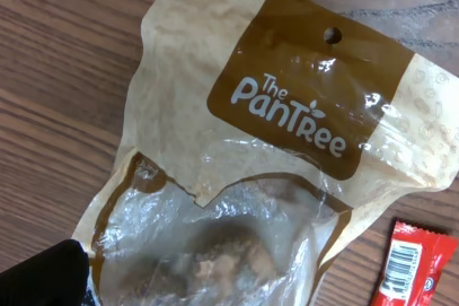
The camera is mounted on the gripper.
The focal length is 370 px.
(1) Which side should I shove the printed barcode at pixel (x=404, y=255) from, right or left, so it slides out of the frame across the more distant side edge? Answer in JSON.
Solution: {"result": "right"}
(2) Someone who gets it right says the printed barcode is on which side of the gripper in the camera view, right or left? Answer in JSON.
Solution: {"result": "right"}
